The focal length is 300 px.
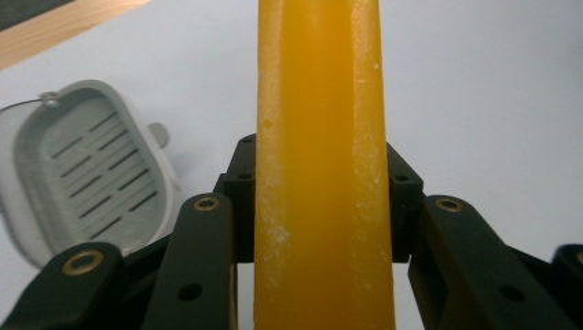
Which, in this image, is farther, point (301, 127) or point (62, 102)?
point (62, 102)

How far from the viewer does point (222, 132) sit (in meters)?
0.25

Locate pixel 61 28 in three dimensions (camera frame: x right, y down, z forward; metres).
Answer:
(-0.221, -0.132, 0.284)

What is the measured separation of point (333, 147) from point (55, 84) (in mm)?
279

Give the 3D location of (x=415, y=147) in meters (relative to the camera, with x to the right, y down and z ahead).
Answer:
(0.106, -0.015, 0.254)

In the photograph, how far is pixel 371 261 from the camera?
0.233ft

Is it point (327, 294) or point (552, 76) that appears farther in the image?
point (552, 76)

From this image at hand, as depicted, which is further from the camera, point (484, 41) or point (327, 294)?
point (484, 41)

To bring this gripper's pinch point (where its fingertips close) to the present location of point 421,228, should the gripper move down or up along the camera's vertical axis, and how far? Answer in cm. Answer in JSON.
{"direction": "down", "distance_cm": 2.1}

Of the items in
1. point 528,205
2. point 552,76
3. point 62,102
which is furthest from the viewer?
point 552,76

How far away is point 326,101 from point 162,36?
0.25m

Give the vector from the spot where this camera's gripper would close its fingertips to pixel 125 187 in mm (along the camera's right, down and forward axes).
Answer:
(-112, 19, 84)

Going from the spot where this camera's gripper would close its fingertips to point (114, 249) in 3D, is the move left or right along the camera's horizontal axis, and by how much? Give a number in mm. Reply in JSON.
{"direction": "left", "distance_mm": 41}

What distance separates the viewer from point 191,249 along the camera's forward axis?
2.42 inches

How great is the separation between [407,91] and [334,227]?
234mm

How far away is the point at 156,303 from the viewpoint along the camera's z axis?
50mm

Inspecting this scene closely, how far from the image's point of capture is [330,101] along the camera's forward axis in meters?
0.08

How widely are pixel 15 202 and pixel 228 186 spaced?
0.18 meters

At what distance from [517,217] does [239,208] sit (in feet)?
0.84

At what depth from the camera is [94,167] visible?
19.8 centimetres

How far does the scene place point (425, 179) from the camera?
24.7 cm

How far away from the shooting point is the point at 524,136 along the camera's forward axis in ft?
0.86

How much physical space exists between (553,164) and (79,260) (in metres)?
0.34

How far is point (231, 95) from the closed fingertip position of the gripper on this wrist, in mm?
170

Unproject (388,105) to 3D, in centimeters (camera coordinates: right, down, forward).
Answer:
(8.6, -5.3, 26.5)

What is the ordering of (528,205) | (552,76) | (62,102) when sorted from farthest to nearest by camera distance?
(552,76) > (528,205) > (62,102)

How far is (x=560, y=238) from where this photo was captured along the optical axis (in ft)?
0.78
